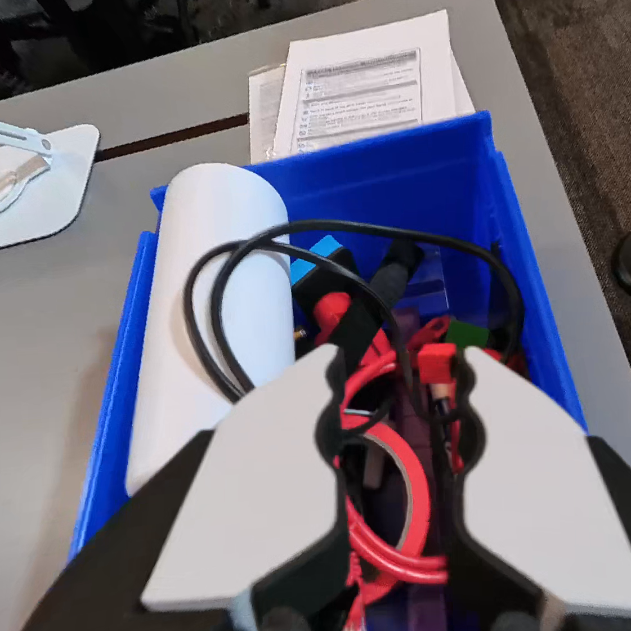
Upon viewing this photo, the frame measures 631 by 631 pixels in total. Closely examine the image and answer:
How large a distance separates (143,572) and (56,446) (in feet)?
1.154

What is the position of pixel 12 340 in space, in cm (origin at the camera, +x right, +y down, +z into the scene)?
(-25.4, 2.9, 45.6)

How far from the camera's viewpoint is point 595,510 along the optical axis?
0.066 metres

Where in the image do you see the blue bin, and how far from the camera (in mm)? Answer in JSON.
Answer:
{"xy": [511, 211], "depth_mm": 224}

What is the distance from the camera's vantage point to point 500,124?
401mm

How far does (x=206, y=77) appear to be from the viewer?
598 millimetres

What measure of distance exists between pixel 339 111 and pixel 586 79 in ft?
4.513

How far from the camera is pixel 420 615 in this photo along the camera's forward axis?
20.4cm

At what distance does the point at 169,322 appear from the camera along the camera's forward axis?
231 millimetres

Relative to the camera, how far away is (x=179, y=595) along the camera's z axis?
0.209ft

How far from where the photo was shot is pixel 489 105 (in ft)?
1.371

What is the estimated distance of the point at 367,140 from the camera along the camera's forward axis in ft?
0.938

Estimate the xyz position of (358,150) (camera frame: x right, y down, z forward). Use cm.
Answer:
(3.0, -9.6, 28.8)
